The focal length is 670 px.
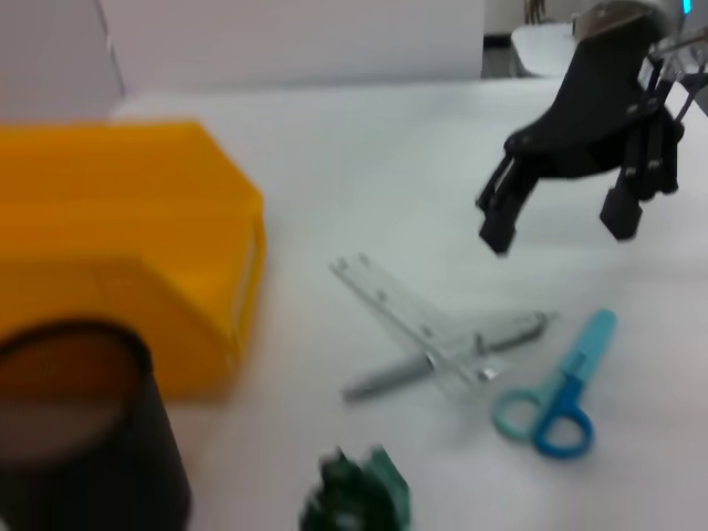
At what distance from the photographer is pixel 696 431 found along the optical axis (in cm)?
36.6

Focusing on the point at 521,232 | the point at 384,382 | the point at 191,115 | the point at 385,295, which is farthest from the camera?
the point at 191,115

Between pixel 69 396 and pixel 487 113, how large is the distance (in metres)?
0.499

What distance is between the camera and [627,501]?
336 millimetres

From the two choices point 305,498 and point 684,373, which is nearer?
point 305,498

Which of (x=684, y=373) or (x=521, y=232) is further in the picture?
(x=521, y=232)

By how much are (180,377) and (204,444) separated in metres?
0.040

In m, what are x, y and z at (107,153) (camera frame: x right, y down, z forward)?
(-0.151, -0.073, 0.431)

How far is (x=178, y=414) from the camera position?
1.287ft

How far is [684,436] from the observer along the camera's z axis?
1.194 ft

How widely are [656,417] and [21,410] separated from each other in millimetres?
326

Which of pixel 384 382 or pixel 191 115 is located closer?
pixel 384 382

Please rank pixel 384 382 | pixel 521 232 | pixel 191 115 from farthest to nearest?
pixel 191 115, pixel 521 232, pixel 384 382

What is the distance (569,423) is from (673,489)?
0.059 meters

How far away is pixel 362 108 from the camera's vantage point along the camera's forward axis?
2.304 ft

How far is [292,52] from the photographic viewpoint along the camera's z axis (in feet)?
2.413

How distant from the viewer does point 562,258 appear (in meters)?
0.490

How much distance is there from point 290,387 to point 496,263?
0.182m

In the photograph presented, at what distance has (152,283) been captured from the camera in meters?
0.331

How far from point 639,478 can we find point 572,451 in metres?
0.034

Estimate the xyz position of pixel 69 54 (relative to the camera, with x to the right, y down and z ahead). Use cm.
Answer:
(-25.9, -20.0, 63.6)

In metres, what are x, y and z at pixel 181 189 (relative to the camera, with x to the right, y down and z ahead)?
(-0.109, -0.052, 0.448)

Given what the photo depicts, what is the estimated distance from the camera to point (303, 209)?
0.559 m
